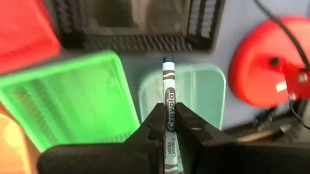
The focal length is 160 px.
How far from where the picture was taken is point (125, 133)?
0.822 feet

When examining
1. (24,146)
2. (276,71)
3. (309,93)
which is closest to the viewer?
(24,146)

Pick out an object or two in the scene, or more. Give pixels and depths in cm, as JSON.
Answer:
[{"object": "teal tray", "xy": [205, 97], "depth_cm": 22.7}, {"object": "green tray", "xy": [73, 97], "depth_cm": 21.3}, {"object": "blue crayon", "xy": [169, 113], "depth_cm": 10.2}]

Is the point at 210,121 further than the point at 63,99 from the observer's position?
Yes

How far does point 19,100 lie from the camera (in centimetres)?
15.5

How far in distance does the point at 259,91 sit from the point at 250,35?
0.293 feet

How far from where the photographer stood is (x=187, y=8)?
19.4 centimetres

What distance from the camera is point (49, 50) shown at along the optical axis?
13.3 cm

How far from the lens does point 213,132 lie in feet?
0.22

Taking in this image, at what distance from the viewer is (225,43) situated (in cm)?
23.1

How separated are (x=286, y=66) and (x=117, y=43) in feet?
0.72

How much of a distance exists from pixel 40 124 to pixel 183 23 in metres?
0.21

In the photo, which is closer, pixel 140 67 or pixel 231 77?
pixel 140 67

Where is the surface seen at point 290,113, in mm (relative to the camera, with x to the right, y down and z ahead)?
(276, 55, 316)

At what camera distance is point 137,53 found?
154mm

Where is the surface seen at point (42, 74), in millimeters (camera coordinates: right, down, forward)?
(-101, -10, 141)

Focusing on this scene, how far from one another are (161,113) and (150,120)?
0.01 meters

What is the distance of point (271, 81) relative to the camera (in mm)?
244
